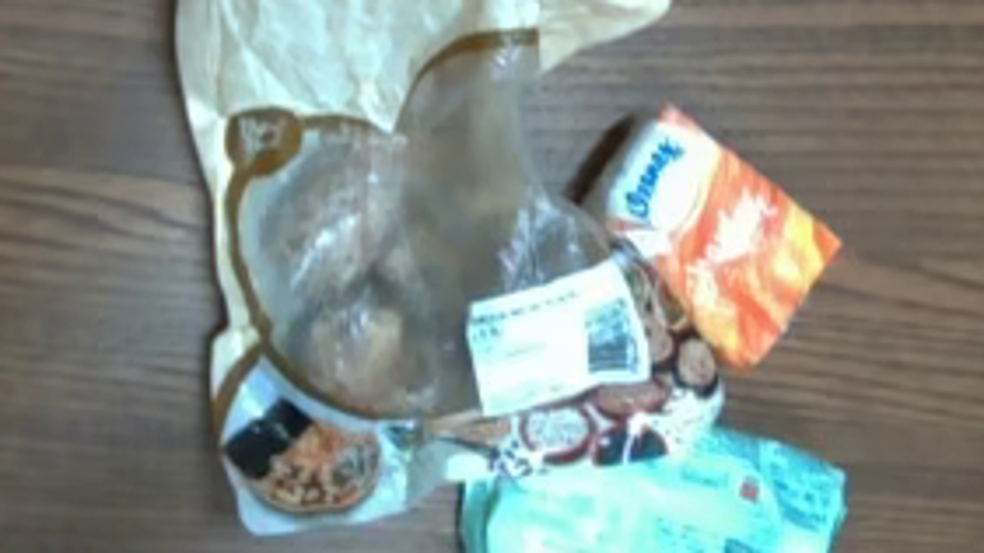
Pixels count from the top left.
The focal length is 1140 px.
In this picture, the white barcode label near (x=555, y=334) is positioned, with respect to the orange packet near (x=733, y=246), to the left.
The position of the orange packet near (x=733, y=246), relative to the light-green packet near (x=681, y=544) in the camera's left/right, up/down and forward/back directions, is 1.7 centimeters to the right, 9.0 centimeters up and 0.5 centimeters forward.
The answer for where the orange packet near (x=733, y=246) is vertically in the image relative to the white barcode label near (x=555, y=334) is up.
